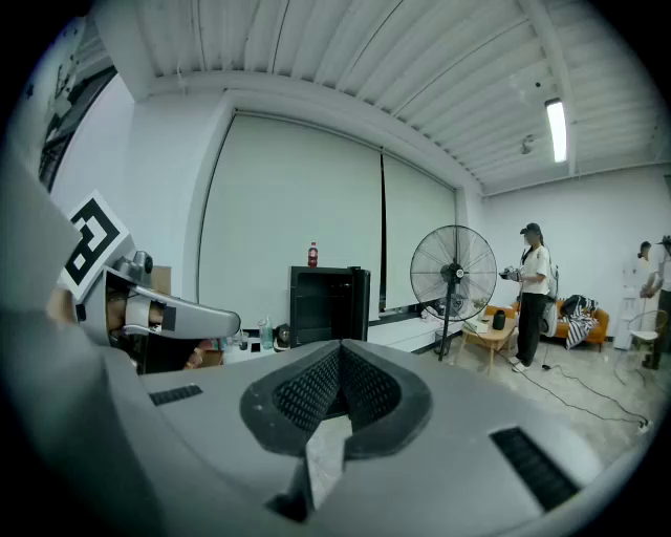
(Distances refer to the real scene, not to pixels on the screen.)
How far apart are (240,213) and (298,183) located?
1.949ft

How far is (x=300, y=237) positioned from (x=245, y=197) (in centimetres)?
59.8

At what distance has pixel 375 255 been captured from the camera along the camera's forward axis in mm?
1675

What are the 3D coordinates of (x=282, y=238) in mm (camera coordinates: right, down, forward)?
(-486, -230, 1308)

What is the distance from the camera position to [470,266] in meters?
1.079

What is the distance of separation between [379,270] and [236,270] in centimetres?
137.1

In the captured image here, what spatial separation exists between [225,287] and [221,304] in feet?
0.469

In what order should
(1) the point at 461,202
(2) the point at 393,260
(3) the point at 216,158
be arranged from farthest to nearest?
1. (1) the point at 461,202
2. (2) the point at 393,260
3. (3) the point at 216,158

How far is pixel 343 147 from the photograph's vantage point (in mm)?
1581

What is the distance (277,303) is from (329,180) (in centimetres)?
127.9

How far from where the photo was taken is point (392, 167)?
1.859 metres

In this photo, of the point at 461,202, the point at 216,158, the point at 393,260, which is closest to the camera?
the point at 216,158

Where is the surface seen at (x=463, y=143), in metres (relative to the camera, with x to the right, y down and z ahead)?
(1.889, -1.852, 1.660)

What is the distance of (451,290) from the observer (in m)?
1.181

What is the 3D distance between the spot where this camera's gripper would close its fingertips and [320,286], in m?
1.004

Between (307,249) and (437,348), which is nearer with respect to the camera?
(307,249)

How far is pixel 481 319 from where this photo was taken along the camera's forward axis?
1.447 m

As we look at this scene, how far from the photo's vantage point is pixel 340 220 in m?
1.525

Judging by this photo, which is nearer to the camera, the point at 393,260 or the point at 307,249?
the point at 307,249

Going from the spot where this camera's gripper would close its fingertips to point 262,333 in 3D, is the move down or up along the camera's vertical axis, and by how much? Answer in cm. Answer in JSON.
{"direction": "down", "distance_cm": 47.8}

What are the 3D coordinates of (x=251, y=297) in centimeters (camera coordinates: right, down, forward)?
(-72.1, 26.2, 119.0)

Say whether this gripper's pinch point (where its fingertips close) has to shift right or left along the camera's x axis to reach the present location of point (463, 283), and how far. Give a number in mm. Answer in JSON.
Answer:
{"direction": "right", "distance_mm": 1067}

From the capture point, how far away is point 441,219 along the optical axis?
224.4 centimetres

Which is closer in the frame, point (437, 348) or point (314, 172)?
point (314, 172)

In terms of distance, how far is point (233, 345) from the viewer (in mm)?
1054

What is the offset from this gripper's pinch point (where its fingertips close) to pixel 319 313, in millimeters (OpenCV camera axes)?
(-140, 302, 1038)

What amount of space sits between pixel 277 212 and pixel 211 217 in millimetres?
568
